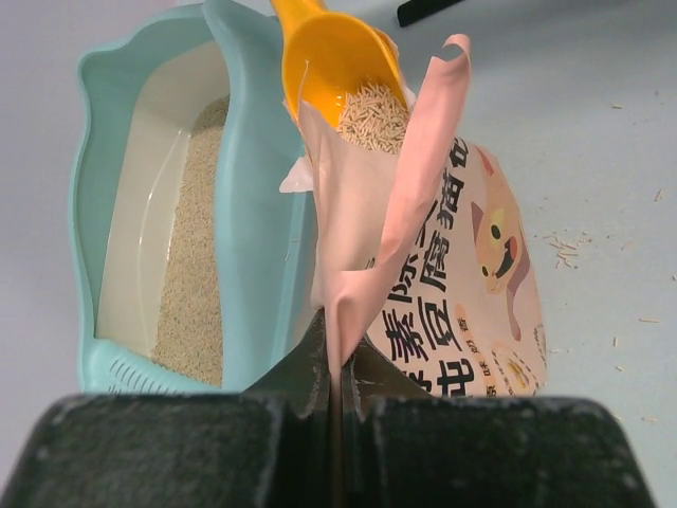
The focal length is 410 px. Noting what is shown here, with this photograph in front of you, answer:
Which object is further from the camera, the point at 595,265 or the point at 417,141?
the point at 595,265

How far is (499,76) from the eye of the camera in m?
0.377

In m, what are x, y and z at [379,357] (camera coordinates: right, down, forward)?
(0.009, 0.024, 0.097)

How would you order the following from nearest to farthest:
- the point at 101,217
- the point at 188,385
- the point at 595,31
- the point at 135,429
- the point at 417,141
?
1. the point at 135,429
2. the point at 417,141
3. the point at 595,31
4. the point at 188,385
5. the point at 101,217

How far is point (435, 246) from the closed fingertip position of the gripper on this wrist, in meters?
0.055

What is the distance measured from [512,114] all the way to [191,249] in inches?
17.10

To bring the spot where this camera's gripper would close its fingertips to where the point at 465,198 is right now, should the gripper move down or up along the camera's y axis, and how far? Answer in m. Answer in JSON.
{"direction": "up", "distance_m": 0.046}

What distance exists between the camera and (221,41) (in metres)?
0.335

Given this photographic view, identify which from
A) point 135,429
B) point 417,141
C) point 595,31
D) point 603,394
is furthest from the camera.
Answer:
point 595,31

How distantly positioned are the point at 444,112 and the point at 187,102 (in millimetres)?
554

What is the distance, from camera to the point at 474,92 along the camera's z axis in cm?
38.8

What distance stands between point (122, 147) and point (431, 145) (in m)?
0.542

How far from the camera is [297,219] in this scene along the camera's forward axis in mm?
365

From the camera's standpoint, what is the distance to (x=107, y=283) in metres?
0.534

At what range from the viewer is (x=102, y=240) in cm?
52.3

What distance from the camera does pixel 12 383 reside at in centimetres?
51.5

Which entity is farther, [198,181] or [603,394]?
[198,181]

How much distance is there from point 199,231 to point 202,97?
0.187m

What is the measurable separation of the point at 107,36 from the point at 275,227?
0.477m

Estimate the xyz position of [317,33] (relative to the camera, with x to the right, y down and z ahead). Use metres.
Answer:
(-0.011, -0.103, 0.188)

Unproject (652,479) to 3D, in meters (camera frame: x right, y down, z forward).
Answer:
(0.215, 0.154, 0.285)

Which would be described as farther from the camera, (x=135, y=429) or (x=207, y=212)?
(x=207, y=212)

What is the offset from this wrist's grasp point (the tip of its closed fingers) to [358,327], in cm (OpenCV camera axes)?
(0.6, 0.0, -4.8)

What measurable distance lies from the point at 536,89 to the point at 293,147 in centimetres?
21.9

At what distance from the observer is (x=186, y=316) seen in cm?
56.5

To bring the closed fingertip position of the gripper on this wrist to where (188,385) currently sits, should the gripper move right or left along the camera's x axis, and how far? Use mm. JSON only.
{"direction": "left", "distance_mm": 156}

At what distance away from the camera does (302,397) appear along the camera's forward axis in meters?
0.073
